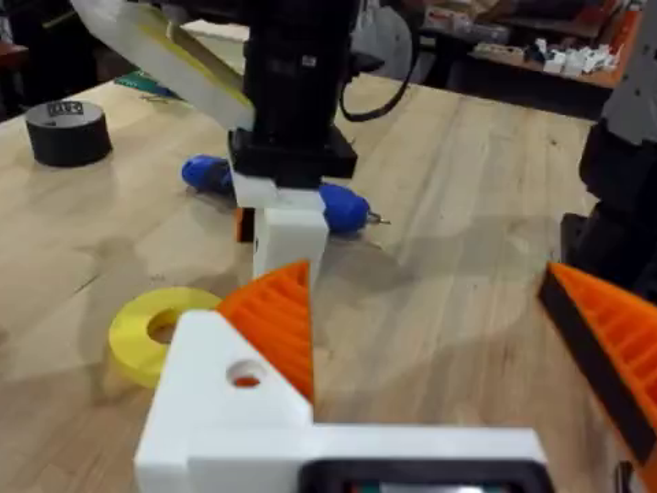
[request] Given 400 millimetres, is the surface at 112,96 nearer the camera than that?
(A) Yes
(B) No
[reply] (B) No
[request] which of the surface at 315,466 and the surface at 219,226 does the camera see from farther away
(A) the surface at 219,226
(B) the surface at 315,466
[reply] (A) the surface at 219,226
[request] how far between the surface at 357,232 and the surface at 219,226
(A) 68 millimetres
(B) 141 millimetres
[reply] (B) 141 millimetres
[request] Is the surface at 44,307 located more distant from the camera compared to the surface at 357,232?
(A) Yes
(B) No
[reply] (B) No
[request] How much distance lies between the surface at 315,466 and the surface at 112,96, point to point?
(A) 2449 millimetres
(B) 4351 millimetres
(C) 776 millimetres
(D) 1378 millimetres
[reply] (C) 776 millimetres
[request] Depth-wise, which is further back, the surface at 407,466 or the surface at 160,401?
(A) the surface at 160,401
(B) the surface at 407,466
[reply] (A) the surface at 160,401
